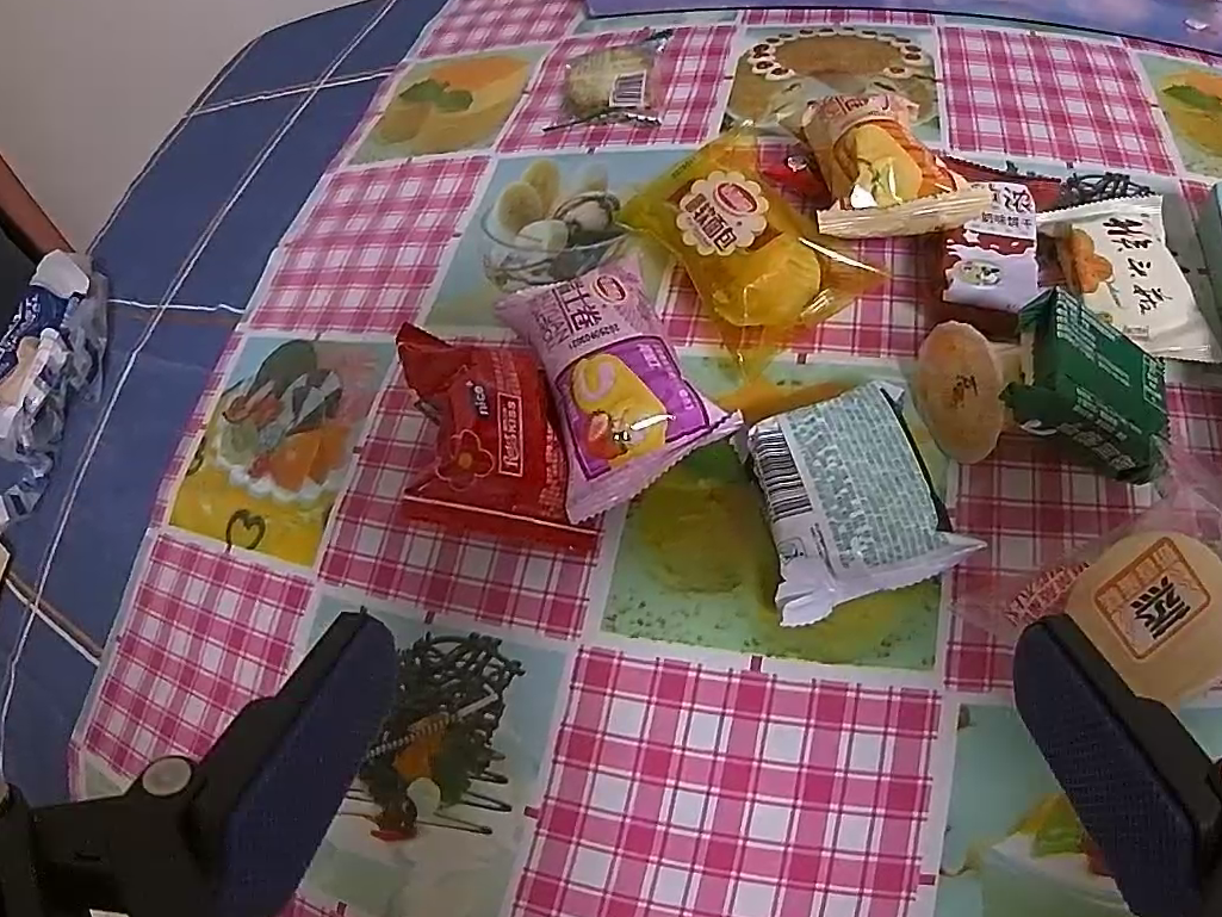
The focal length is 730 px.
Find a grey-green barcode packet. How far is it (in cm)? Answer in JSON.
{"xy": [858, 519], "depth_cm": 21.9}
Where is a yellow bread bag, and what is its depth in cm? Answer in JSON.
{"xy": [760, 266], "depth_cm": 26.4}
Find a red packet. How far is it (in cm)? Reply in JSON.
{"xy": [495, 476], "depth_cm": 22.9}
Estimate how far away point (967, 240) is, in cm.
27.1
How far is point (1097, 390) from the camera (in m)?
0.207
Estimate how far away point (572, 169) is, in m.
0.368
